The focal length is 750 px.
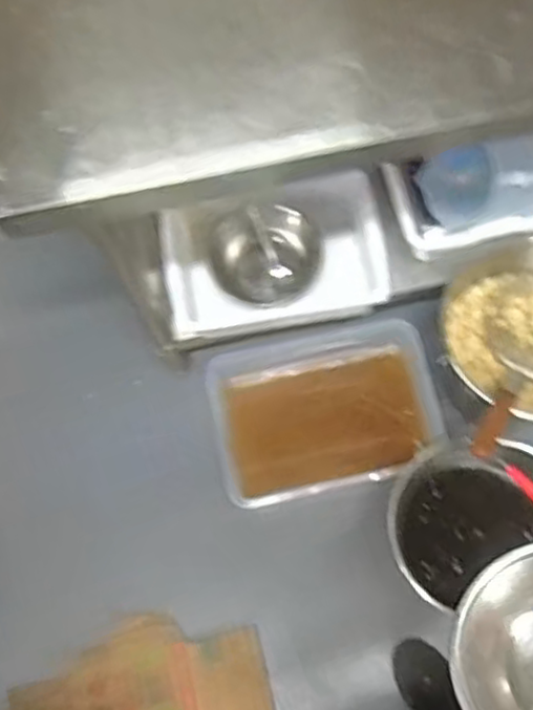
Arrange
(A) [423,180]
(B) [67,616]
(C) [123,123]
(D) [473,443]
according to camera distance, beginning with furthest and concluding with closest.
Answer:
1. (B) [67,616]
2. (A) [423,180]
3. (D) [473,443]
4. (C) [123,123]

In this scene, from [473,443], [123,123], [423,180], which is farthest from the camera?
[423,180]

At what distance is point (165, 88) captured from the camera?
2.770 feet

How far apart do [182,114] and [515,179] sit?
55.6 cm

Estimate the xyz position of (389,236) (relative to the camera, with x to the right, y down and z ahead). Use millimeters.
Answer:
(214, -203, 1292)

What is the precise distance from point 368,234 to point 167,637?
2.620 feet

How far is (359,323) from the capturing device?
1398mm

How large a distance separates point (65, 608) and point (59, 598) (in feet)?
0.080

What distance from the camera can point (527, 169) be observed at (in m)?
1.142

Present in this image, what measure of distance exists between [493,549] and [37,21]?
3.356 ft

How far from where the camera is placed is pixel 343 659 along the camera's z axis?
1299mm

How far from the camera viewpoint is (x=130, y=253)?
4.589 feet

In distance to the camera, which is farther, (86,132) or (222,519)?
(222,519)

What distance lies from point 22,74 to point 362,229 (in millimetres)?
619

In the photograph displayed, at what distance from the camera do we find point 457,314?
1.300 m

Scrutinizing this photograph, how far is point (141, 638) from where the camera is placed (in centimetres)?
130.8

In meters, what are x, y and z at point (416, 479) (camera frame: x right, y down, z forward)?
(0.237, 0.198, 1.157)

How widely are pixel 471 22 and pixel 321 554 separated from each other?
2.916ft

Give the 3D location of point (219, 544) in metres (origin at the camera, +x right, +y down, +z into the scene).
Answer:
(-0.086, 0.353, 1.370)

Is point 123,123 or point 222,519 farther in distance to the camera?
point 222,519

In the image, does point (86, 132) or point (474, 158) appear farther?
point (474, 158)

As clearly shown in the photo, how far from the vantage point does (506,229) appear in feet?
4.056

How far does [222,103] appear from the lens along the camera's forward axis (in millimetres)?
833
